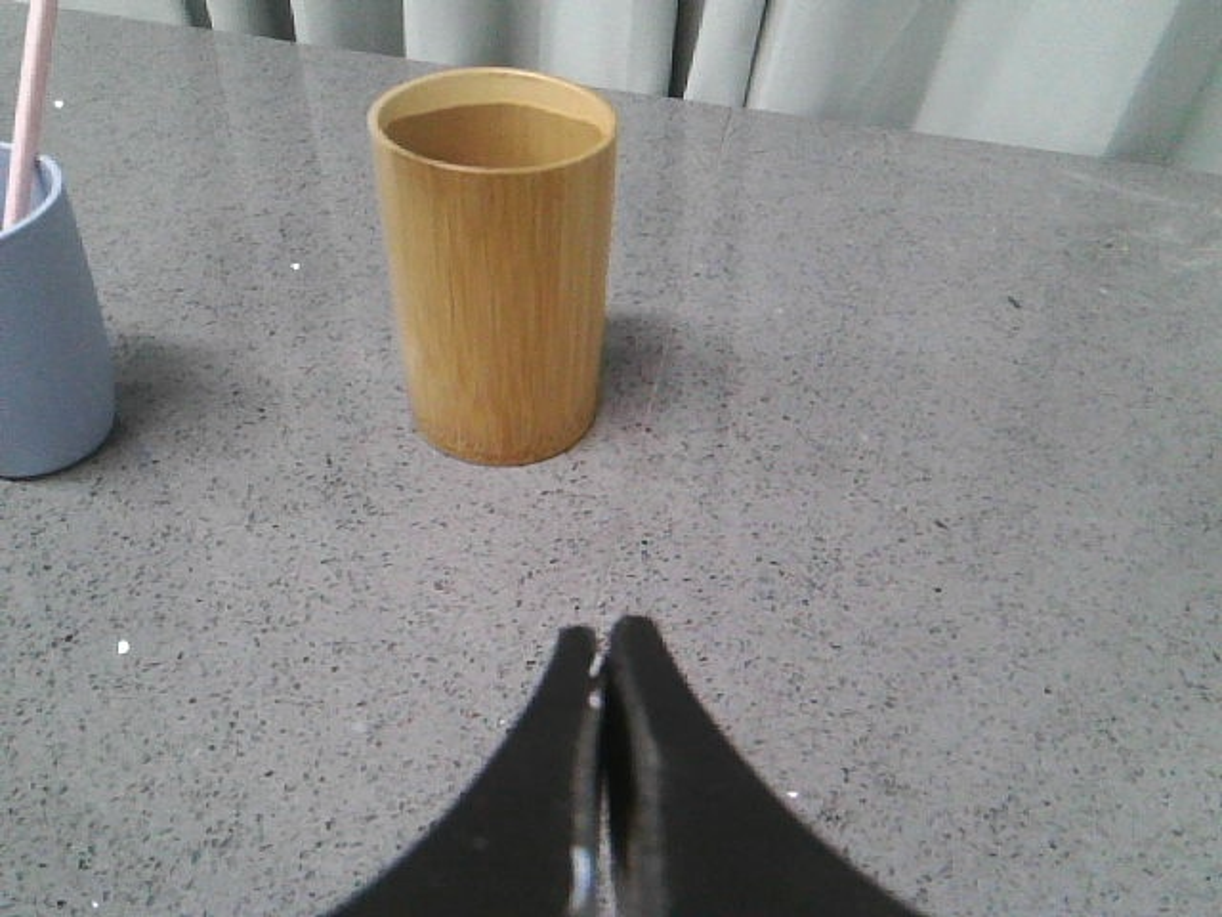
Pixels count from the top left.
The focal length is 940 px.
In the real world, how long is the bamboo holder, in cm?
14.6

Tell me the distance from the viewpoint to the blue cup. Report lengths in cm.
33.2

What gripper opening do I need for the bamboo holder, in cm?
7.6

